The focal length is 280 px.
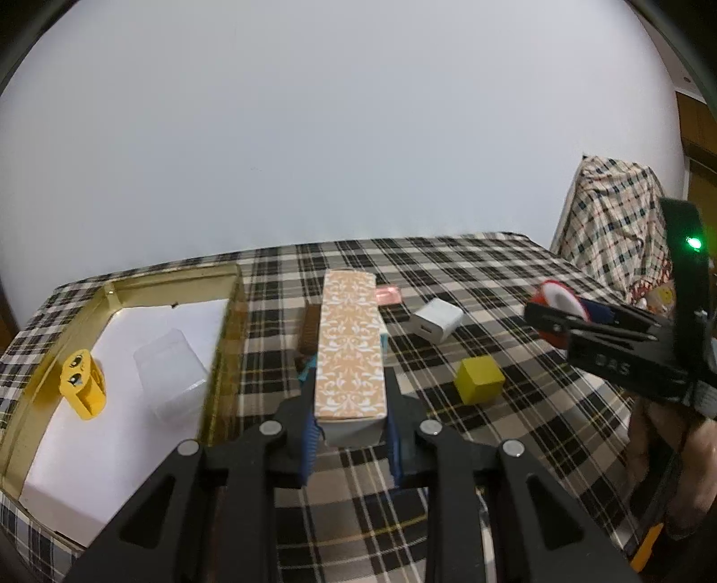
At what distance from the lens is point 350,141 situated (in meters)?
0.392

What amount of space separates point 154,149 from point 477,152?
0.592 m

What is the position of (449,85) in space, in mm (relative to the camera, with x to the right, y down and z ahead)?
(183, -409, 359)

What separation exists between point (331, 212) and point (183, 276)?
27.2 centimetres

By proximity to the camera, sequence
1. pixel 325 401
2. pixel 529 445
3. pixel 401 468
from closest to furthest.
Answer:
1. pixel 401 468
2. pixel 325 401
3. pixel 529 445

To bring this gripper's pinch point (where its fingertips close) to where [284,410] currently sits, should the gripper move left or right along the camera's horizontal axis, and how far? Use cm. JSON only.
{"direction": "left", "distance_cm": 2.2}

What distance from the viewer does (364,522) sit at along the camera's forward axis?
11.3 cm

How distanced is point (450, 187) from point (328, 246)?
270 mm

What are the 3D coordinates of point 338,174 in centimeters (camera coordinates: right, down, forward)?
(-2.1, -21.9, 41.8)

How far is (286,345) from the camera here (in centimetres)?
23.8

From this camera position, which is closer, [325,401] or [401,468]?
[401,468]

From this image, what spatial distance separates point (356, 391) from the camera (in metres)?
0.091

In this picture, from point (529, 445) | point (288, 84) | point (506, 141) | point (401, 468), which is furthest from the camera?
point (506, 141)

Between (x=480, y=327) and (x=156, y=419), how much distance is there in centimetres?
31.0

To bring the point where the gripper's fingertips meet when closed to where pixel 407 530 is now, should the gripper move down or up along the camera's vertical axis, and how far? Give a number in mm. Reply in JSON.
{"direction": "down", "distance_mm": 84}

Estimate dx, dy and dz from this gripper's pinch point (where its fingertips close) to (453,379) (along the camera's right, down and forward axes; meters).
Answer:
(0.084, 0.024, 0.077)

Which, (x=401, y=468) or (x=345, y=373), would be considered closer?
(x=401, y=468)

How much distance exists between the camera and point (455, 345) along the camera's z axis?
0.244 m

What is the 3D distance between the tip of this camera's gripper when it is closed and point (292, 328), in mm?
141

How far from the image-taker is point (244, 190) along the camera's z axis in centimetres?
39.1

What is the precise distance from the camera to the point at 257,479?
0.178 ft

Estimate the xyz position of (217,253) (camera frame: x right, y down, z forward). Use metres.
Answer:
(-0.231, -0.093, 0.431)

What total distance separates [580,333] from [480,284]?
263mm

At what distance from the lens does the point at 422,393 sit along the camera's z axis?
0.639ft

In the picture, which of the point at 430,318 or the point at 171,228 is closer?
the point at 430,318

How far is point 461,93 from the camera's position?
37.1 centimetres

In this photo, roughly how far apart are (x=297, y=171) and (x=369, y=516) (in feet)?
1.462
